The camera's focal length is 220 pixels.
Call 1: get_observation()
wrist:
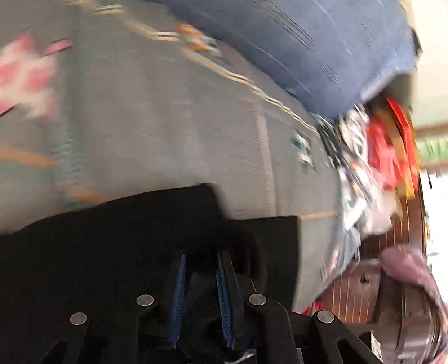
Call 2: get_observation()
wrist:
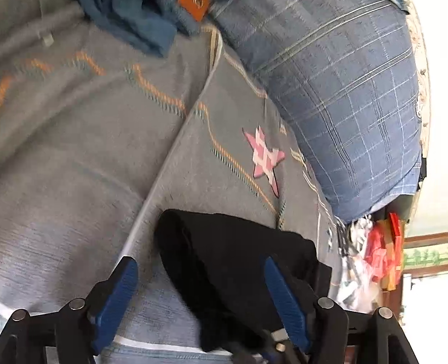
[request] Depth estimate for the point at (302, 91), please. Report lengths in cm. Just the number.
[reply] 57.6
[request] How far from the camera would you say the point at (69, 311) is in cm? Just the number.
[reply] 5.3
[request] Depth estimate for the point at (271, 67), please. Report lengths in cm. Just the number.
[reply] 52.6
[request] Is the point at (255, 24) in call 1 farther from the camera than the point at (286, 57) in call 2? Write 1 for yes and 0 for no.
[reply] 0
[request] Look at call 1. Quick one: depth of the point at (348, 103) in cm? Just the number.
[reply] 49.5
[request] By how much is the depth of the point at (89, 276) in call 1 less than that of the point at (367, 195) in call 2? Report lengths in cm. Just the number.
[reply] 77.4
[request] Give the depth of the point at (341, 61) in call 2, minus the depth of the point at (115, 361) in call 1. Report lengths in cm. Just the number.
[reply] 45.5
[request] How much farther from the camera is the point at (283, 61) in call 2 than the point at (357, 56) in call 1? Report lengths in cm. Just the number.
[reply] 15.0
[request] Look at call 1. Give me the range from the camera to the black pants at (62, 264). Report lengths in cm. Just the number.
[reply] 10.6
